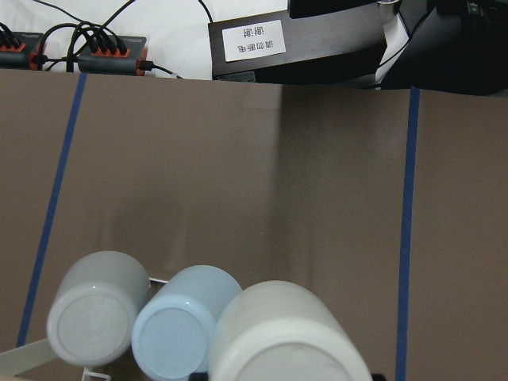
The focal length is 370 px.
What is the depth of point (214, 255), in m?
0.399
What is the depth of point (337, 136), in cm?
41.4
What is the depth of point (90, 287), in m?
0.244
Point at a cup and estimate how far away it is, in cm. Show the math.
Location: (103, 291)
Edge pixels: (57, 292), (133, 323)
Apparent size = sqrt((133 - 57)**2 + (323 - 292)**2) = 82 px
True size ~ 5.6 cm
Depth = focal length * true size / apparent size = 370 * 5.6 / 82 = 25.3 cm
